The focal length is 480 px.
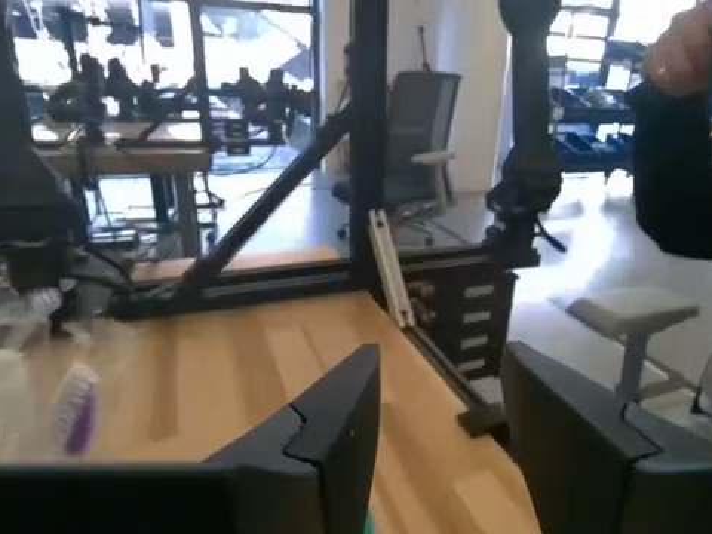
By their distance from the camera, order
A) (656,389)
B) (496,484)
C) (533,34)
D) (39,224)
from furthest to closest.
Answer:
(656,389)
(533,34)
(39,224)
(496,484)

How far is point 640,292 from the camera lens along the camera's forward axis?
0.794m

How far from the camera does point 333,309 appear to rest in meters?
0.597

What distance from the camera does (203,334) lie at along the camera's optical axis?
0.539m

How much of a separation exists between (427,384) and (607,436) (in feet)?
1.304

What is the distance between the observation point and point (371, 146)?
1.885 feet

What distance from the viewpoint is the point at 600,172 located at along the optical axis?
4378mm

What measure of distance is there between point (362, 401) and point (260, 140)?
1.857 m

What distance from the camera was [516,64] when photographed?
61.9 cm

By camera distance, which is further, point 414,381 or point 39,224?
point 39,224

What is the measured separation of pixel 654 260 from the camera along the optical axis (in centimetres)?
303.1

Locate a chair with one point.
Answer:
(422, 149)

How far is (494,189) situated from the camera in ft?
2.310

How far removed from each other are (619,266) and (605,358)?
1248mm

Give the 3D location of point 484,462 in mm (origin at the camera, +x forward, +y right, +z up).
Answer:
(354, 97, -148)

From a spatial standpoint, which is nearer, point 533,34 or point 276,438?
point 276,438

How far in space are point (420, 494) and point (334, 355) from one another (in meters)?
0.194

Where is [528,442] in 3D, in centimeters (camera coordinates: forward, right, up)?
(8.6, 3.2, -3.3)
